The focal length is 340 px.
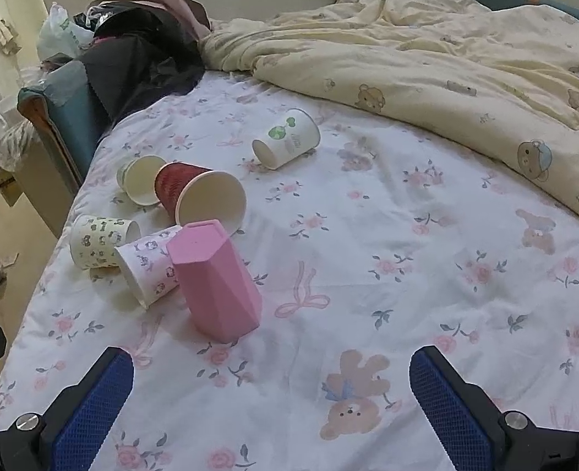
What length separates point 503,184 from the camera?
364mm

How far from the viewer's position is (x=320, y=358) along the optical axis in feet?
0.861

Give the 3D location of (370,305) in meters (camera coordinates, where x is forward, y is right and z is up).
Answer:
(0.294, 0.073, -0.062)

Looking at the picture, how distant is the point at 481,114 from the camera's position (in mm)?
388

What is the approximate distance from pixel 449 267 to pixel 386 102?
31.7 centimetres

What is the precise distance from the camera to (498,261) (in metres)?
0.292

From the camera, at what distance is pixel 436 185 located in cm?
38.8

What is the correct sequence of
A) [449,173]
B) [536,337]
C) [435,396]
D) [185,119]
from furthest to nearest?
[185,119] → [449,173] → [536,337] → [435,396]

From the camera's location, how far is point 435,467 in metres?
0.176

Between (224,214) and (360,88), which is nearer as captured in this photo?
(224,214)

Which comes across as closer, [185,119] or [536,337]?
[536,337]

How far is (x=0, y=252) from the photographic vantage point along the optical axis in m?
1.335

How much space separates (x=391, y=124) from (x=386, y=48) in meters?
0.203

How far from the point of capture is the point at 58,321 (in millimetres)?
314

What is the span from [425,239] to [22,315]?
1370 mm

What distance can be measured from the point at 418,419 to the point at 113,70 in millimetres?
905

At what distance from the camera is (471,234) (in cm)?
32.5

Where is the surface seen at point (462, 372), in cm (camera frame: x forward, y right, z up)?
(22.8, 13.8, -10.5)

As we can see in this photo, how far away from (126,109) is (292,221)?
2.056 ft

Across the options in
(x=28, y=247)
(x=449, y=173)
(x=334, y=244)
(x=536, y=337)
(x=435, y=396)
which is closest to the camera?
(x=435, y=396)

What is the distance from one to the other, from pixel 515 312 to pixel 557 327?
0.047 meters

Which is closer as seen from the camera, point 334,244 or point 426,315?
point 426,315

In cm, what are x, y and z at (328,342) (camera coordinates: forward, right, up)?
(27.3, 3.4, -8.9)
